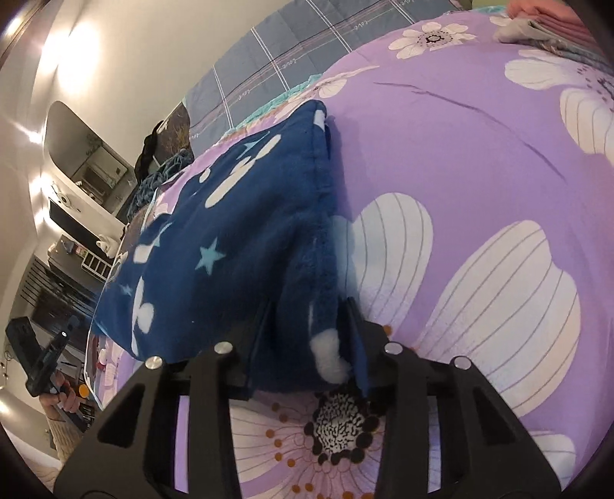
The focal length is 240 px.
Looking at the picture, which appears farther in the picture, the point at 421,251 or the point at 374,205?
the point at 374,205

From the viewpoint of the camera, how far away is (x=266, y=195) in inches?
5.46

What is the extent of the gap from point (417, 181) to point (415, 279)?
6.4cm

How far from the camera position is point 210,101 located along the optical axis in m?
0.992

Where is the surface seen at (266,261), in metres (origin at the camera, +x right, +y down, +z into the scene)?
(-0.020, 0.009, 0.116)

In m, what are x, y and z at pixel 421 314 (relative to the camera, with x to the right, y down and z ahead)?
(0.055, 0.034, 0.099)

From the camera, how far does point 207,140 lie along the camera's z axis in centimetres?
101.9

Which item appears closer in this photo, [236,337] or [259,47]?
[236,337]

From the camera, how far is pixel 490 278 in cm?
8.3

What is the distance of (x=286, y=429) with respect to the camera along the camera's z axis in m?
0.104

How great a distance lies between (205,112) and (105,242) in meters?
2.893

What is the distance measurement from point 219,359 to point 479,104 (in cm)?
21.4

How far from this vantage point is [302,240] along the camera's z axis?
0.386 feet

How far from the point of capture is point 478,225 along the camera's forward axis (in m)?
0.097

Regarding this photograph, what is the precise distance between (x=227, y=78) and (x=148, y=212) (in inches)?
29.99

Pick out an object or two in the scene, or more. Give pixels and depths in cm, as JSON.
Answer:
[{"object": "garment", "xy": [237, 237], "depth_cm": 13.5}]

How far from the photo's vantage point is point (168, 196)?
2.762ft

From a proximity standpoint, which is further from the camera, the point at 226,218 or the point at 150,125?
the point at 150,125
